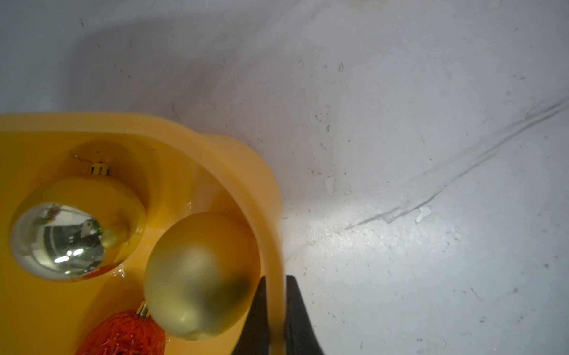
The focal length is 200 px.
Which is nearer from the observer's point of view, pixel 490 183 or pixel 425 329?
pixel 490 183

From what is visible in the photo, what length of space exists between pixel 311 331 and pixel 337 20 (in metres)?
0.127

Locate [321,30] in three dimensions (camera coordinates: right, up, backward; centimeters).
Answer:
(2.1, 7.0, -10.3)

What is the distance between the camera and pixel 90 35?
0.406ft

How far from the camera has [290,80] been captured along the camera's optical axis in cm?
11.1

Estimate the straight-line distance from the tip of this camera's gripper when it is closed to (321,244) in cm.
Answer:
4.7

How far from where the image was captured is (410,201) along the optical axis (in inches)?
4.59

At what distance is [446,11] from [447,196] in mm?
87

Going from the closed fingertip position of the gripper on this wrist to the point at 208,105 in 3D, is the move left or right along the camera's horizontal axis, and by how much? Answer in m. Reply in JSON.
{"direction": "left", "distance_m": 0.044}

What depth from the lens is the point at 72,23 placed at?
124 mm

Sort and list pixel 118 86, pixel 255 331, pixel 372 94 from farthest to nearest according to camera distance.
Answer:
1. pixel 118 86
2. pixel 372 94
3. pixel 255 331

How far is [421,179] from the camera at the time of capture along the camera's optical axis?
11.3 centimetres

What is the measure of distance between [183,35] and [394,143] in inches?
5.22

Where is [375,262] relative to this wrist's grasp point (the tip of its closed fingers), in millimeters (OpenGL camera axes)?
(62, -3, -35)

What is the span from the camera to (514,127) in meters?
0.100

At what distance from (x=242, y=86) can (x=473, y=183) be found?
138 millimetres

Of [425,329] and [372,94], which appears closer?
[372,94]

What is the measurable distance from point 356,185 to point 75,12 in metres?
0.198

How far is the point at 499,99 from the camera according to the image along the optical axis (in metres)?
0.098

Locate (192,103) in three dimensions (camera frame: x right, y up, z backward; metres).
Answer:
(-0.054, 0.042, -0.124)

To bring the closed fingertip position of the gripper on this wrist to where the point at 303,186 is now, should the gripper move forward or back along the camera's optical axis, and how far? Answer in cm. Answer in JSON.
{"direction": "forward", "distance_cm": 3.0}

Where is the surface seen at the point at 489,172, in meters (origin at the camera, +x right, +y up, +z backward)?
(0.112, 0.001, -0.106)

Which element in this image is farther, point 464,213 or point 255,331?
point 464,213

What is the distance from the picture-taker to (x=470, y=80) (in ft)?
0.321

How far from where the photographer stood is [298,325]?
0.065 m

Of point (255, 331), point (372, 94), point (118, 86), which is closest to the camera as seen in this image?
point (255, 331)

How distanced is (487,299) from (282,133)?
15.9 cm
